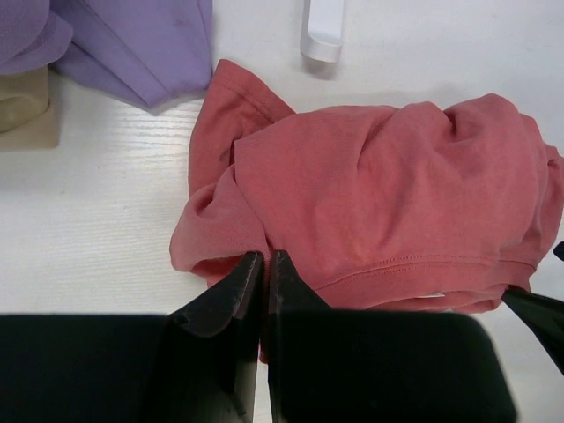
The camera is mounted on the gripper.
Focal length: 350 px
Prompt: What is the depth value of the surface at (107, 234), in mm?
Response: 257

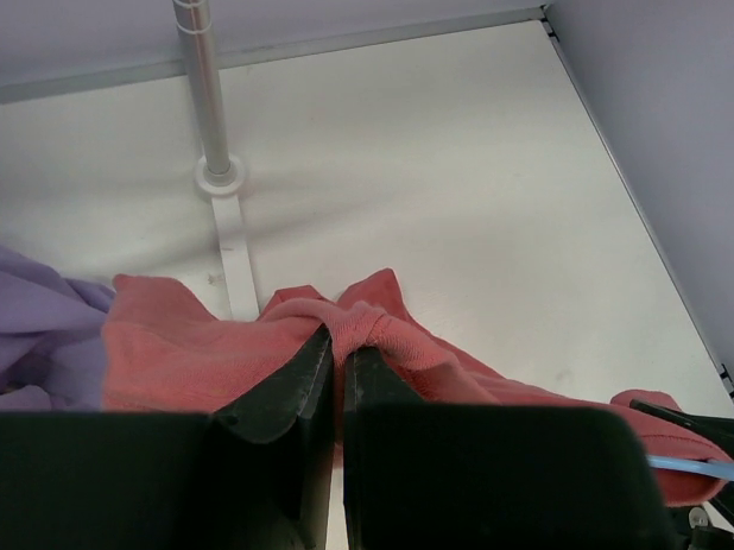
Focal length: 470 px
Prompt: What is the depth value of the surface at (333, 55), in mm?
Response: 635

